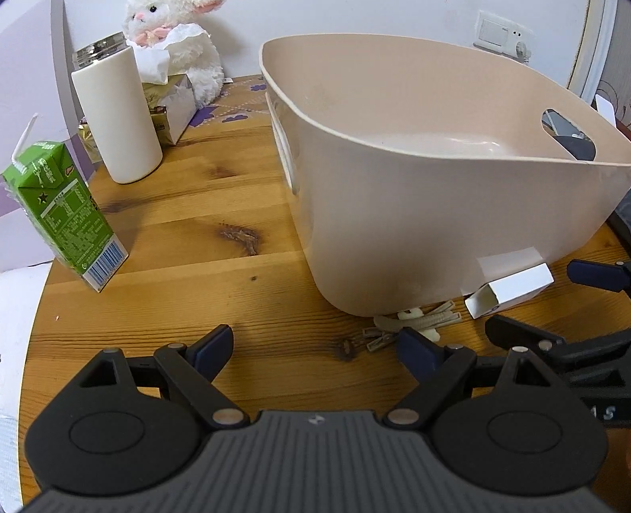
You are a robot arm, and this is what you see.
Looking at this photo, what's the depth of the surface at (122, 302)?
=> 17.9 cm
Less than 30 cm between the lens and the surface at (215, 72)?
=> No
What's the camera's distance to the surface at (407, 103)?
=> 26.3 cm
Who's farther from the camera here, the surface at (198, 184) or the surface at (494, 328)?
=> The surface at (198, 184)
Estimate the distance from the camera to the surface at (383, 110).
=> 26.4 cm
